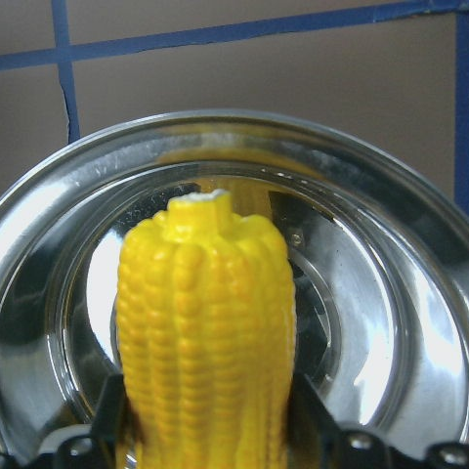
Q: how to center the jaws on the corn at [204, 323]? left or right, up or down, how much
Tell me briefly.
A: Slide 0.3 centimeters to the left and 3.7 centimeters up.
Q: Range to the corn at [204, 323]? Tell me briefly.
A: Roughly 12.6 centimeters from the viewpoint.
